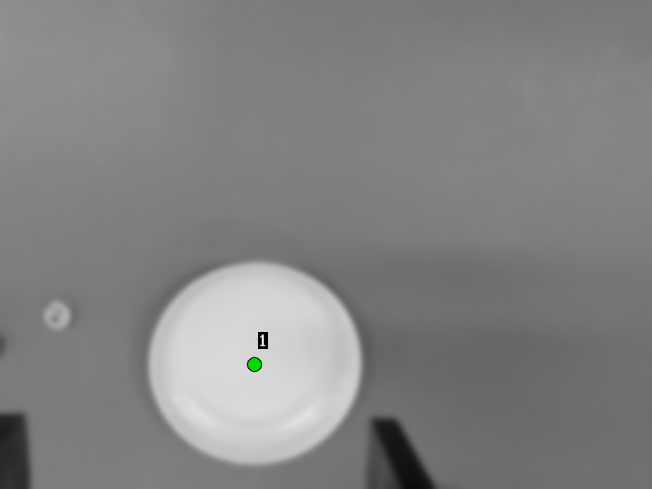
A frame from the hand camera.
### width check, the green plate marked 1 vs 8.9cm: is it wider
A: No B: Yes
B: Yes

